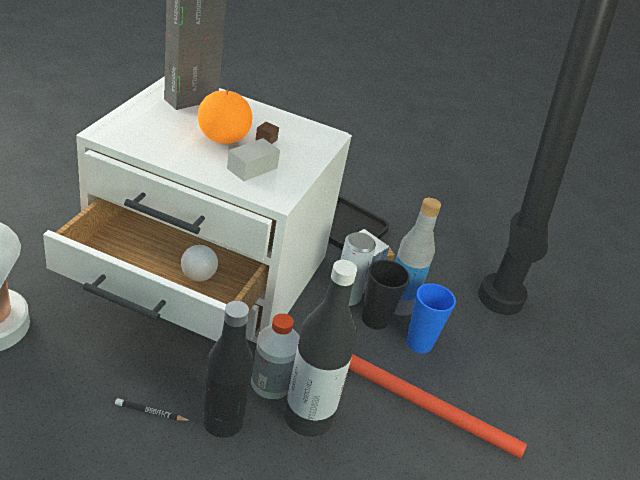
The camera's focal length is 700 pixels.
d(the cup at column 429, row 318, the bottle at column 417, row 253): 0.112 m
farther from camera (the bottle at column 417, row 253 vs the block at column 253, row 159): The bottle
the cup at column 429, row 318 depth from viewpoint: 1.139 m
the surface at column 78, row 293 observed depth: 1.180 m
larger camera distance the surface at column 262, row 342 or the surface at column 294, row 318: The surface at column 294, row 318
